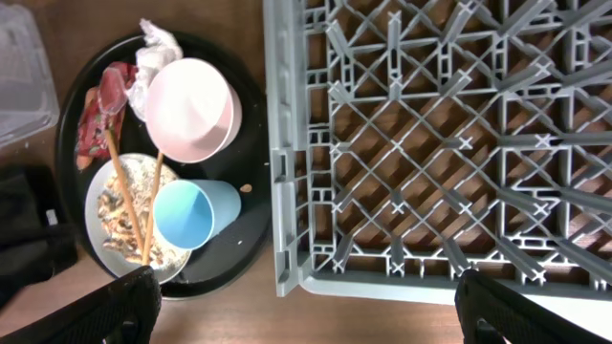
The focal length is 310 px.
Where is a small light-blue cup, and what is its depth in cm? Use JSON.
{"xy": [196, 204], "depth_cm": 37.4}
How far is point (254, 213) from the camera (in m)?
0.404
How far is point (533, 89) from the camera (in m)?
0.301
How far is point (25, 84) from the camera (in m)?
0.496
